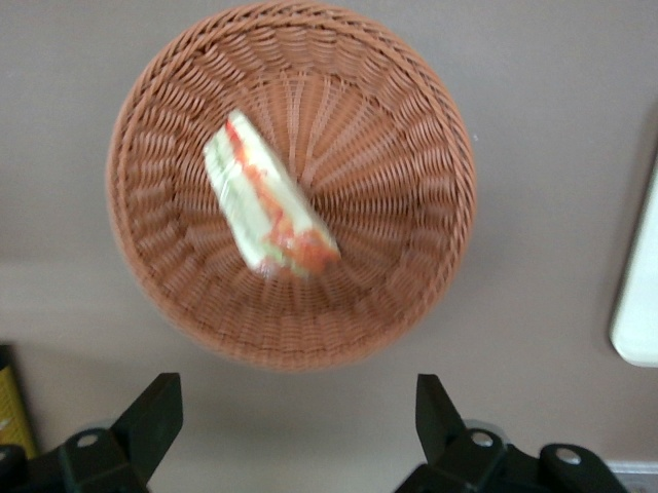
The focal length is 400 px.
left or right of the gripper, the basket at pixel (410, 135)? right
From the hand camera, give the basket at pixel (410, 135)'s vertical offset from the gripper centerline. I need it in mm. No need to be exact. up by 120 millimeters
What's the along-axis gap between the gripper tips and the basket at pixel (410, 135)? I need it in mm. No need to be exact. approximately 193 millimeters
